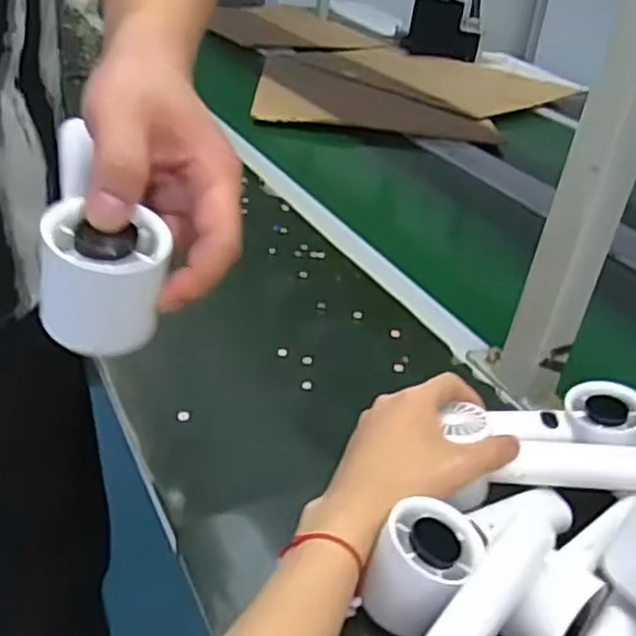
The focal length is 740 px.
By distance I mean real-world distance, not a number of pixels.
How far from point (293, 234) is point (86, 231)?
51.8 centimetres

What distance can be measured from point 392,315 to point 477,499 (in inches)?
10.22

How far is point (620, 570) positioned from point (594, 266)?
0.240 metres

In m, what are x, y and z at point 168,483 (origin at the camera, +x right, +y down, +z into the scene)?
(-0.105, 0.117, 0.524)

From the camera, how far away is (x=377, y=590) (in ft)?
1.350

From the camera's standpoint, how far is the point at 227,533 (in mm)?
508

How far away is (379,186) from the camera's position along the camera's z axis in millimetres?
1853

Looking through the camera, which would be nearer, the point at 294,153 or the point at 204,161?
the point at 204,161

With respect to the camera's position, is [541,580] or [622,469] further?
[622,469]

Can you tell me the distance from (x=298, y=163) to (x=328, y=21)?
387mm

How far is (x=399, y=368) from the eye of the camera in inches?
25.66

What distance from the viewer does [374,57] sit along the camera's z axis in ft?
5.725

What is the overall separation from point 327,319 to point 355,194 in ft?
4.088

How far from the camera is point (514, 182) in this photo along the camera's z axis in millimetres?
1130

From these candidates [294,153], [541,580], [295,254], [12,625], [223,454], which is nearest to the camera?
[541,580]

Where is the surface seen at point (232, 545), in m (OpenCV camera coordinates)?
(-0.058, 0.154, 0.503)

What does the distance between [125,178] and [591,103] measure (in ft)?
1.137

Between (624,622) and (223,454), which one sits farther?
(223,454)

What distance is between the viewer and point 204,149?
37.0 centimetres

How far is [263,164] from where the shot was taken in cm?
102.6

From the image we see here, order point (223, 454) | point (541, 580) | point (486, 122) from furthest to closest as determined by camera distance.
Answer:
point (486, 122) > point (223, 454) > point (541, 580)

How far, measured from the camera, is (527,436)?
52.9 centimetres

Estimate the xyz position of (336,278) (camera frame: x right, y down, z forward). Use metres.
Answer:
(0.019, -0.041, 0.775)
